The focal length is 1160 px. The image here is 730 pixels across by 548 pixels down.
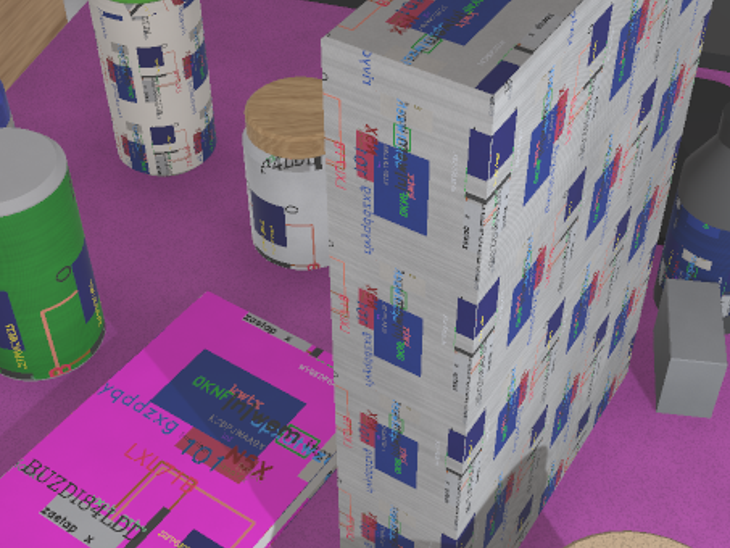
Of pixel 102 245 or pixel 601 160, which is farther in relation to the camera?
pixel 102 245

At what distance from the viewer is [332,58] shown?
0.31 m

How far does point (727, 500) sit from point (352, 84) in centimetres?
33.9

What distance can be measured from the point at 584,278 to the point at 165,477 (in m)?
0.23

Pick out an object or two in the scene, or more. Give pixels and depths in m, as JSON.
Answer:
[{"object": "can", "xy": [18, 250], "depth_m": 0.545}, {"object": "jar", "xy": [287, 173], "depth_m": 0.615}, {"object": "block", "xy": [688, 348], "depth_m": 0.570}]

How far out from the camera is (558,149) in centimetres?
35.3

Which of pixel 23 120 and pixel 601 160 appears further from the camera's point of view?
pixel 23 120

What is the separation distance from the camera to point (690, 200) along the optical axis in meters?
0.59

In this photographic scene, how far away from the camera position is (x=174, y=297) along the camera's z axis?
2.154ft

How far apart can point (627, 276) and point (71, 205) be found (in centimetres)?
26.6

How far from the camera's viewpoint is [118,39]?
2.164 feet

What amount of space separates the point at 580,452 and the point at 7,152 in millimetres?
316

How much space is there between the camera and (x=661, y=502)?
0.56 meters

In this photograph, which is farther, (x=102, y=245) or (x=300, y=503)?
(x=102, y=245)

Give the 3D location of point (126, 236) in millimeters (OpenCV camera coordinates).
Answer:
(-143, -23, 694)

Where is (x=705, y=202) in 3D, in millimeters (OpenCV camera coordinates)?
(170, -36, 578)

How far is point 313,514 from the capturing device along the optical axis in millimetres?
551

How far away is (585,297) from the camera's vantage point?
46.1 cm
